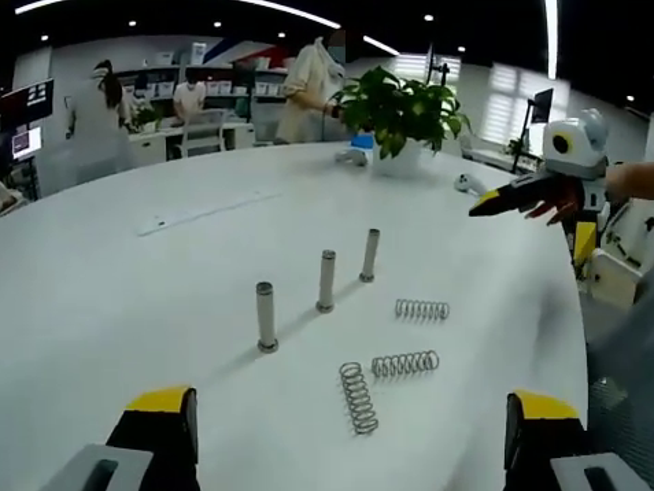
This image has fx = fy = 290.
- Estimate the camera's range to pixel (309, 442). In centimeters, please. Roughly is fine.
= 15
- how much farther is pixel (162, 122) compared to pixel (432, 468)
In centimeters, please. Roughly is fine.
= 275
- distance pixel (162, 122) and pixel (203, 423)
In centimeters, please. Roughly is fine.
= 371
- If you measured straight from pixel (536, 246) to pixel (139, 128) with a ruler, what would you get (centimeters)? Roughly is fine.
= 372
